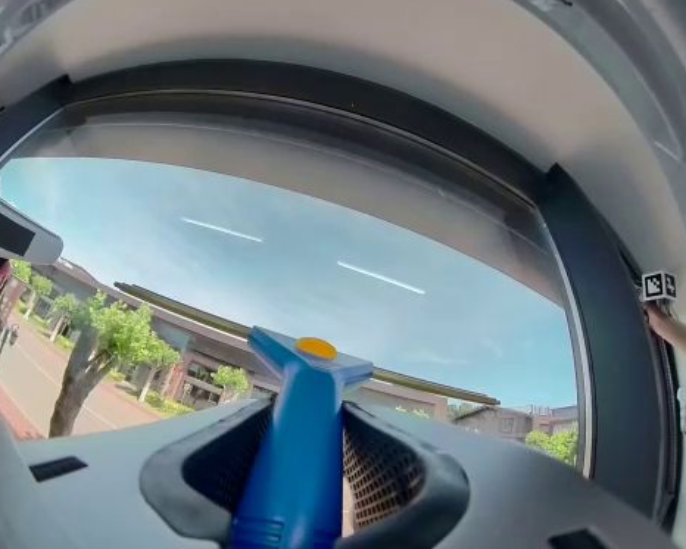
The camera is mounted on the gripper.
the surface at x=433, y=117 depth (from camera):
44.9 centimeters
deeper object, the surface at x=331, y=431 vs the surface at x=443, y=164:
The surface at x=443, y=164
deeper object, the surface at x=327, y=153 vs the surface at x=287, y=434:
The surface at x=327, y=153
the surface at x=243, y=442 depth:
6.3 centimeters
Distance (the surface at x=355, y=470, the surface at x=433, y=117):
61.5 centimeters
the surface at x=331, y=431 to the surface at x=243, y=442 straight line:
3.5 centimeters
